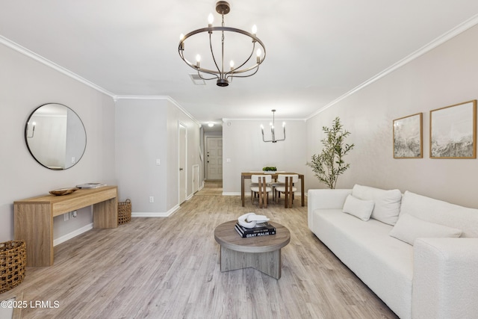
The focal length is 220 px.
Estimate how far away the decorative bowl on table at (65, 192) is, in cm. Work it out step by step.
Endpoints: (49, 192), (77, 189)
Real size ≈ 36.0 cm
Apparent size = √((77 − 49)² + (192 − 189)²) = 28 px
Distance from the camera = focal length × real size / apparent size = 220 × 36.0 / 28 = 282.9 cm
